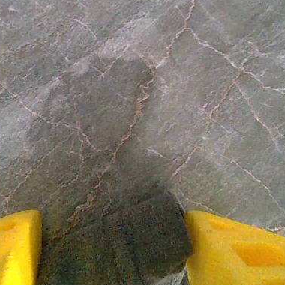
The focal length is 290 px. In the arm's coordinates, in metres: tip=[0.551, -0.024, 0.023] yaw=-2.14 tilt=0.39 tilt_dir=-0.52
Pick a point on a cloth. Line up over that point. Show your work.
Cloth: pixel (124, 247)
Going straight down, the gripper lands at: (113, 223)
Error right in the picture ≈ 0.005 m
Error up in the picture ≈ -0.005 m
Picture right, in the arm's axes = (cos(yaw), sin(yaw)) = (cos(-2.14), sin(-2.14)) = (-0.539, -0.842)
Picture up, in the arm's axes = (-sin(yaw), cos(yaw)) = (0.842, -0.539)
Move = error right × picture right + error up × picture up = 0.005 × (-0.539, -0.842) + (-0.005) × (0.842, -0.539) = (-0.007, -0.002) m
New position = tip + move = (0.551, -0.024) + (-0.007, -0.002) = (0.544, -0.026) m
Distance to move = √((-0.007)² + (-0.002)²) = 0.007 m
Lined up before moving (within 0.02 m)? 0.007 < 0.02, so yes
